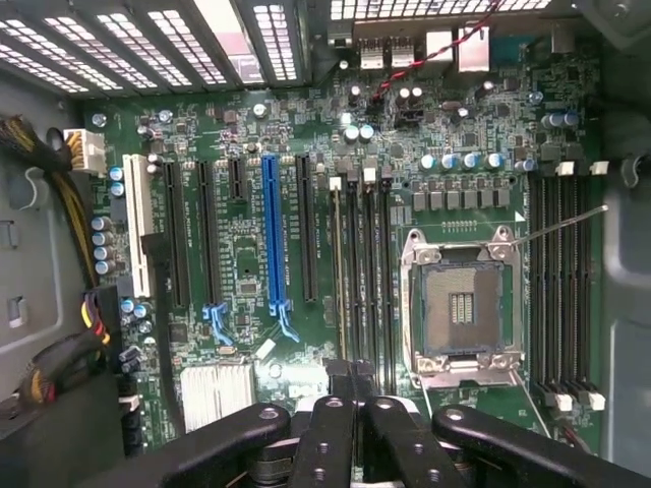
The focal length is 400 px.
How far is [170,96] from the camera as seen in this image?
24.7cm

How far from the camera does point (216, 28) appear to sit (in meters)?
0.17

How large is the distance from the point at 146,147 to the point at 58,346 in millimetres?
125

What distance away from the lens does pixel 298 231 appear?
0.827 ft

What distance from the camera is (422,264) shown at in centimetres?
25.1

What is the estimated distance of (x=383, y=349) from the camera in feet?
0.84

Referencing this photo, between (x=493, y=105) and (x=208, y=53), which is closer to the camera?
(x=208, y=53)

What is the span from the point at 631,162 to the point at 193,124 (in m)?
0.26

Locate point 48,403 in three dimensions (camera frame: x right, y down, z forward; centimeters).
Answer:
(-13.2, 7.4, 18.9)

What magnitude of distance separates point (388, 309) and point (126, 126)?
0.657ft

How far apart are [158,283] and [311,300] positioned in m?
0.09

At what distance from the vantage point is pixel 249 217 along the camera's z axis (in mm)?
252

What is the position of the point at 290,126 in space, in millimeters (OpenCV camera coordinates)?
(-21, -76, 248)

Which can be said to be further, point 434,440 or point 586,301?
point 586,301

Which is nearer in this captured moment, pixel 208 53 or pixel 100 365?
pixel 208 53

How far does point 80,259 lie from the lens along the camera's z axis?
0.25 meters

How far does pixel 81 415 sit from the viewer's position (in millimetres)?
204
